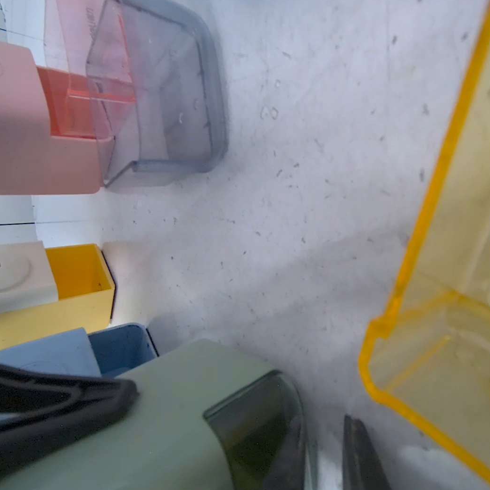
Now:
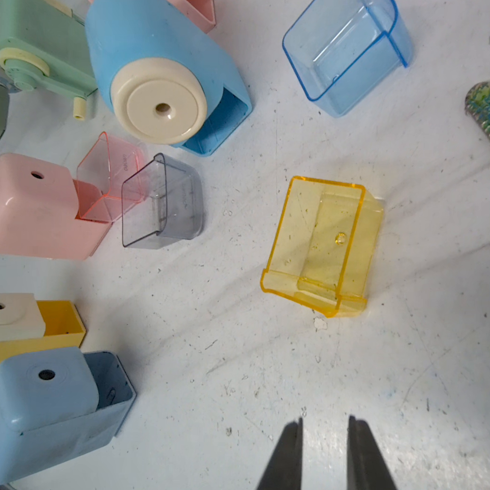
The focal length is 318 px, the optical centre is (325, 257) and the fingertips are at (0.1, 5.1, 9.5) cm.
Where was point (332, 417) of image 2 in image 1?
out of view
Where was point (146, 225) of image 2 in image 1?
[132, 146]
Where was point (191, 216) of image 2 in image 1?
[205, 123]
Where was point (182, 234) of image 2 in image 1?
[193, 162]
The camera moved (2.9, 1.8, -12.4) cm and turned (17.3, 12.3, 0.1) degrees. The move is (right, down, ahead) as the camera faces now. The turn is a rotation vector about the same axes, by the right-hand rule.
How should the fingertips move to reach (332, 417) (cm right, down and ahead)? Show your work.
Same point in image 1: out of view, so can't triangulate
Depth by eye ≈ 17.6 cm
Right of the camera ≈ 0.4 cm
Down from the camera ≈ 8.3 cm
From the fingertips = (right, down, depth) - fingertips = (0.4, 8.3, 17.6) - (0.1, 5.1, 9.5) = (0.3, 3.2, 8.1) cm
Is that point where the fingertips would close? no
